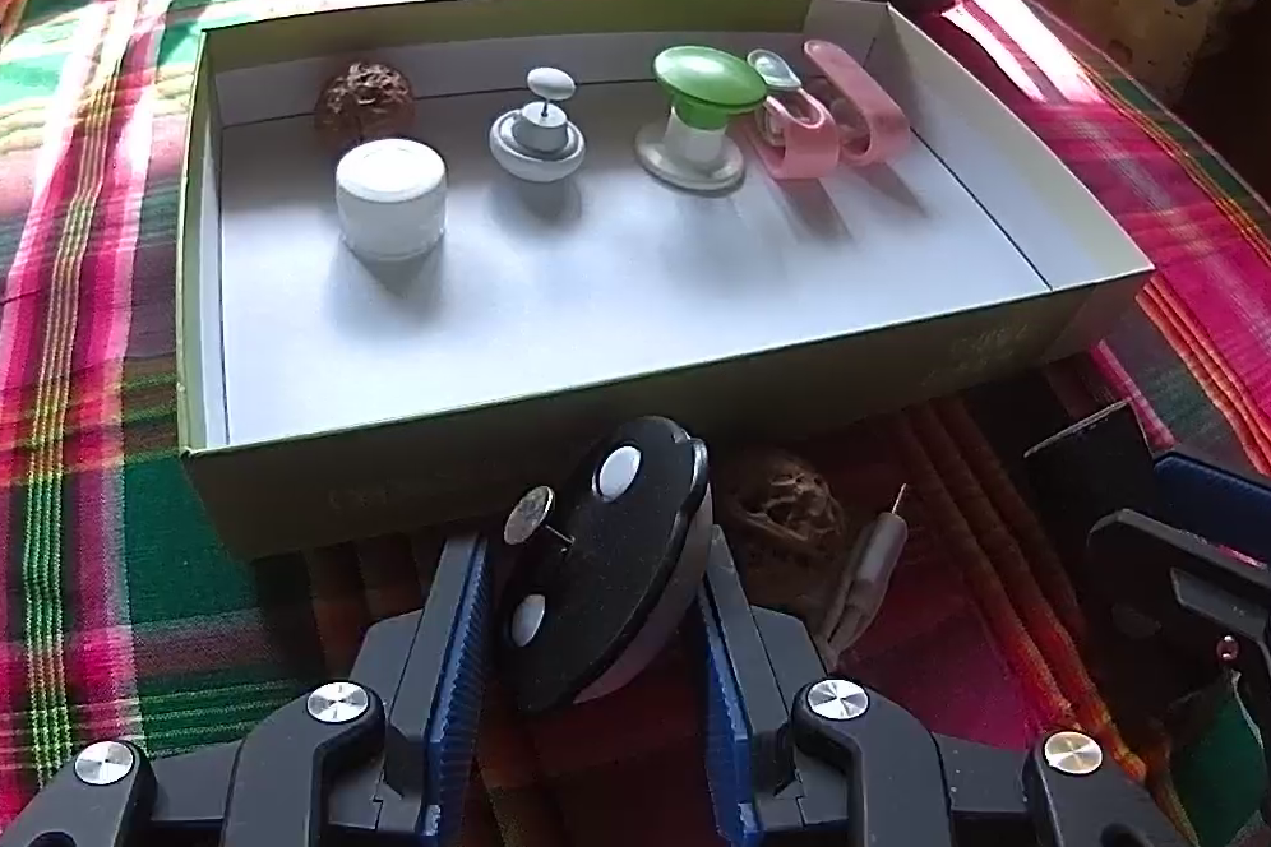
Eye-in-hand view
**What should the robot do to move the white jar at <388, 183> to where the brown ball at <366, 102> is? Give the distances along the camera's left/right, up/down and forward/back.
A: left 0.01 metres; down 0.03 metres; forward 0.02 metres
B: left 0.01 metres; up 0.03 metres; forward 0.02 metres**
B

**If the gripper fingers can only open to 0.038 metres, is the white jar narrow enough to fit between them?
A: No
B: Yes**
B

